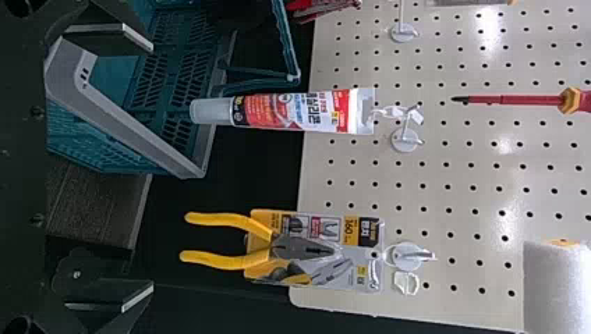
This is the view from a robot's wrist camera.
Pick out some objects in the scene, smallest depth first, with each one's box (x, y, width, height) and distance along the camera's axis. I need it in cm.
- yellow handled pliers: [180, 213, 155, 57], 29.8 cm
- silicone sealant tube: [190, 88, 185, 47], 32.2 cm
- white pegboard hook: [383, 242, 53, 31], 34.6 cm
- white pegboard: [290, 0, 301, 331], 36.7 cm
- white pegboard hook: [390, 104, 34, 49], 39.4 cm
- white pegboard hook: [390, 0, 30, 43], 45.0 cm

